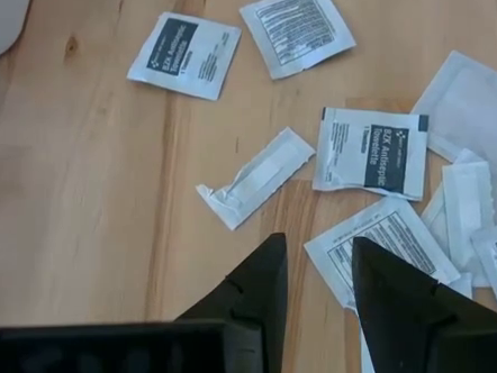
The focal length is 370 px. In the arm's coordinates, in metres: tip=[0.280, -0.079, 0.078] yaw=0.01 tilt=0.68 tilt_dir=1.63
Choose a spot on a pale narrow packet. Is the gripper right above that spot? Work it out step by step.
Pale narrow packet: at (237, 199)
Where the gripper would land: (317, 275)
Error right in the picture ≈ -0.041 m
Error up in the picture ≈ 0.039 m
Picture right, in the arm's axes = (cos(yaw), sin(yaw)) = (cos(0.01), sin(0.01)) = (1.000, 0.010)
Picture up, in the arm's axes = (-sin(yaw), cos(yaw)) = (-0.010, 1.000)
Move = error right × picture right + error up × picture up = -0.041 × (1.000, 0.010) + 0.039 × (-0.010, 1.000) = (-0.041, 0.039) m
Target = tip + move = (0.280, -0.079) + (-0.041, 0.039) = (0.239, -0.040) m
Distance to move = √((-0.041)² + 0.039²) = 0.057 m
Lined up (within 0.02 m)? 0.057 ≥ 0.02, so no
